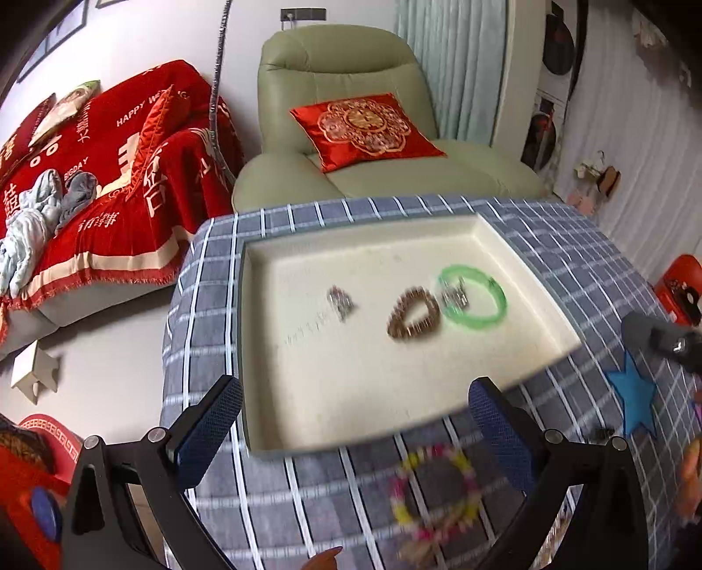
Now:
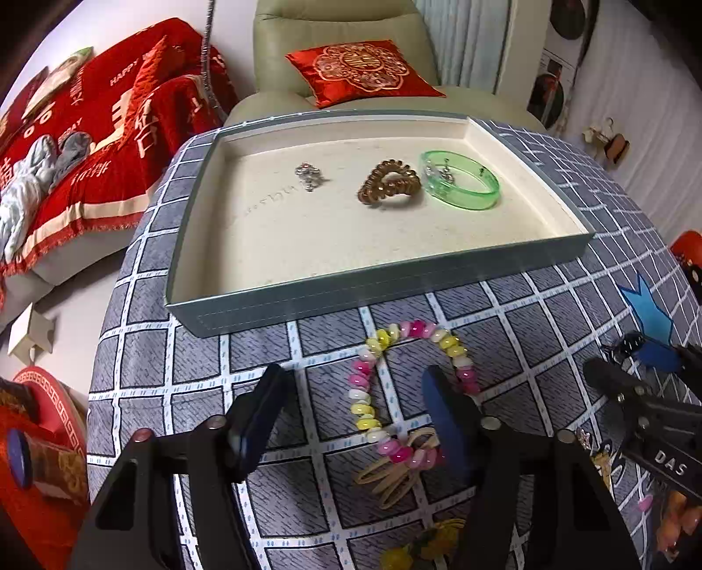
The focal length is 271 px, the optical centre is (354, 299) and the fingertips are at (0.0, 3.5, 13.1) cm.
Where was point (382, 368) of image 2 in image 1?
[413, 482]
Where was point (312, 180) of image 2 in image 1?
[343, 308]
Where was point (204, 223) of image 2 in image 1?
[250, 356]
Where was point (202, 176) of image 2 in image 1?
[240, 305]
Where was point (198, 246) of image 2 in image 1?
[251, 383]
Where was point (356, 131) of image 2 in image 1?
[376, 240]
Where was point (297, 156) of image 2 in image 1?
[324, 272]
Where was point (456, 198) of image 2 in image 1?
[469, 321]
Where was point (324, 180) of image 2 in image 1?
[354, 306]
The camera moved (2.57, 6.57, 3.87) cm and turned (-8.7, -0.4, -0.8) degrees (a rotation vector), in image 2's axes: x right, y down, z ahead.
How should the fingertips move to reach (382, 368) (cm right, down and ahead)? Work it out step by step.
In image 1: (413, 482)
Lens distortion: too large to triangulate
Depth ≈ 12.7 cm
Right of the camera = (x − centre x) × depth ÷ focal length = (382 − 354) × 12.7 ÷ 271 = 1.3 cm
Down from the camera = (y − centre y) × depth ÷ focal length = (368 − 299) × 12.7 ÷ 271 = 3.2 cm
From the fingertips = (right, down, depth) − fingertips = (1.3, 3.2, 12.7) − (0.0, 3.5, 13.1) = (1.3, -0.3, -0.4) cm
Between the fingers? yes
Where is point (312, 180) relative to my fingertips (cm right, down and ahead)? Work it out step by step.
In image 1: (343, 308)
Lens distortion: too large to triangulate
Depth ≈ 20.0 cm
Right of the camera ≈ -3.4 cm
Down from the camera ≈ -9.5 cm
From the fingertips = (right, down, depth) − fingertips = (-3.4, -9.5, 20.0) − (0.0, 3.5, 13.1) = (-3.4, -13.0, 6.9) cm
Between the fingers? no
